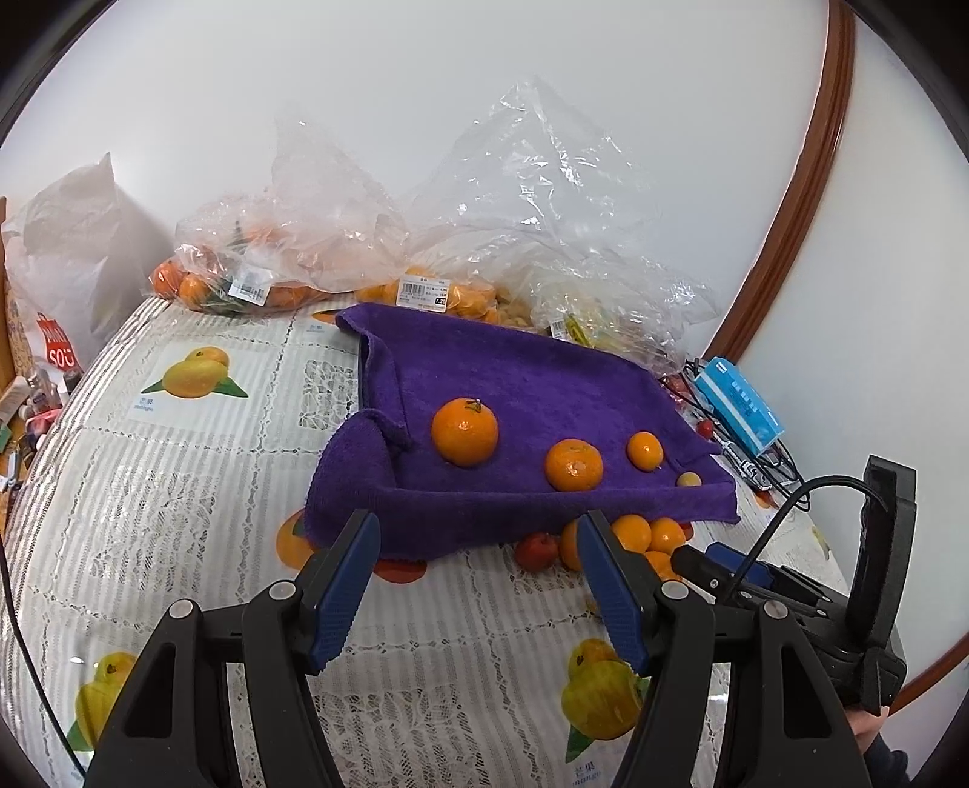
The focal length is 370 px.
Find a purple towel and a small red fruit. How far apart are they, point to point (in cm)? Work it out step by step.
Purple towel: pixel (546, 390), depth: about 36.8 cm
Small red fruit: pixel (536, 551), depth: about 20.2 cm
Gap across the image: about 11.1 cm
Depth gap = 36.8 - 20.2 = 16.6 cm
Total distance = sqrt(gap across the image^2 + depth gap^2) = sqrt(11.1^2 + 16.6^2) = 20.0 cm
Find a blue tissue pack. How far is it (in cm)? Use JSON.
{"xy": [734, 400], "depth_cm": 45.2}
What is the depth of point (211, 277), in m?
0.248
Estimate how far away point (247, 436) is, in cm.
20.5
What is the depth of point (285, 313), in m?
0.313
